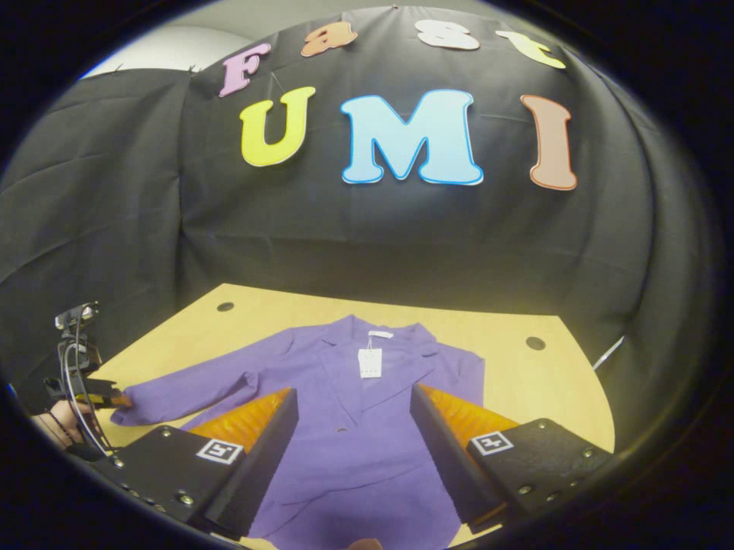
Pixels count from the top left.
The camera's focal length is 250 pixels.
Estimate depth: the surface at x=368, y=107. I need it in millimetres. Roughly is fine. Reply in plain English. I'd estimate 489 mm.
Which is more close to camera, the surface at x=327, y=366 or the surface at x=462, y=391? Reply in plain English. It's the surface at x=462, y=391.
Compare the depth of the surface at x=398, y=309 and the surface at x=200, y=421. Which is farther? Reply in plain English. I think the surface at x=398, y=309.
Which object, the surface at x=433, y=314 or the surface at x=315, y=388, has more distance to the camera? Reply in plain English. The farther one is the surface at x=433, y=314.
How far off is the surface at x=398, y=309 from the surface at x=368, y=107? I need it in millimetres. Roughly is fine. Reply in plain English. Approximately 609 mm.
